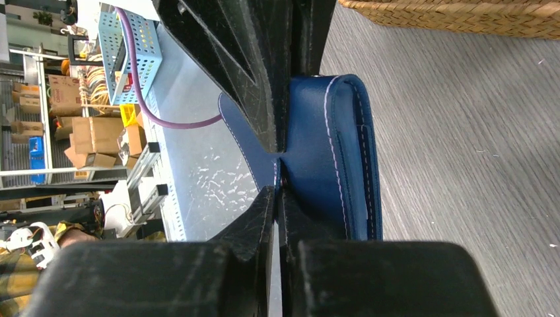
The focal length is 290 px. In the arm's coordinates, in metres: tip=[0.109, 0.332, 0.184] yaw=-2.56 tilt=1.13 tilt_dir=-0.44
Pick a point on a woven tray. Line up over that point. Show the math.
Woven tray: pixel (512, 18)
Going straight down, the gripper lands at: (415, 177)
Offset right in the picture ≈ 0.079 m
Offset up in the picture ≈ 0.101 m
Picture right, in the arm's axes = (cos(yaw), sin(yaw)) = (cos(-2.56), sin(-2.56)) = (-0.836, -0.549)
Picture up, in the arm's axes = (-sin(yaw), cos(yaw)) = (0.549, -0.836)
Move = offset right · picture right + offset up · picture up = 0.079 · (-0.836, -0.549) + 0.101 · (0.549, -0.836) = (-0.011, -0.128) m
Target = tip + move = (0.109, 0.332) + (-0.011, -0.128) = (0.098, 0.204) m
Length of the move = √((-0.011)² + (-0.128)²) = 0.128 m
Lined up to begin with (within 0.02 m)? 0.128 ≥ 0.02, so no
